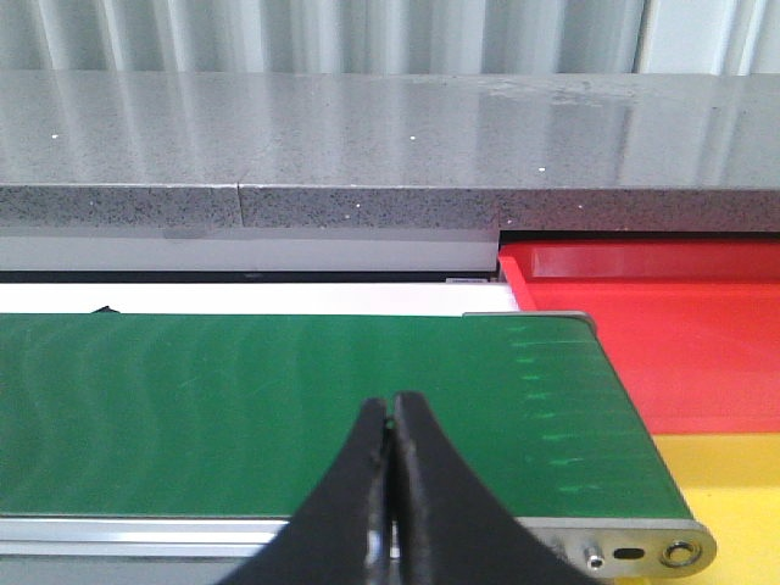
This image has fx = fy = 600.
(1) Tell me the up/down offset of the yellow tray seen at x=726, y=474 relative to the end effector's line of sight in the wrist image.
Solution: 14.5 cm down
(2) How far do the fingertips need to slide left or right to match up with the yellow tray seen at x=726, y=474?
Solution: 18.2 cm to the right
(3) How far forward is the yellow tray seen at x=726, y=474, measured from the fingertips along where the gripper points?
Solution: 17.5 cm
